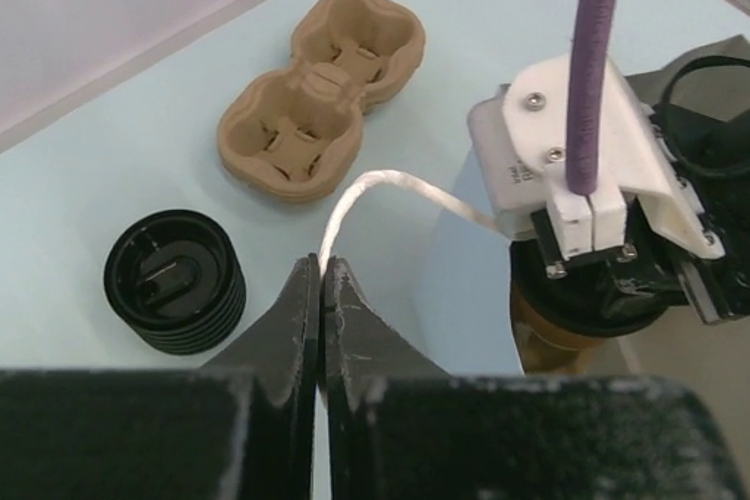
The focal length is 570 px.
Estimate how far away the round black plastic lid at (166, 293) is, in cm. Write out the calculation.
Real size ≈ 8.7 cm
Opposite edges: (131, 328), (226, 234)
Size in the image = √((226 − 131)² + (328 − 234)²) = 134 px
Depth = focal length × real size / size in the image = 570 × 8.7 / 134 = 37.0 cm
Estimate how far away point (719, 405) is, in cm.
38.8
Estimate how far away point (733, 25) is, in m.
0.585
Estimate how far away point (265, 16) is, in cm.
59.3
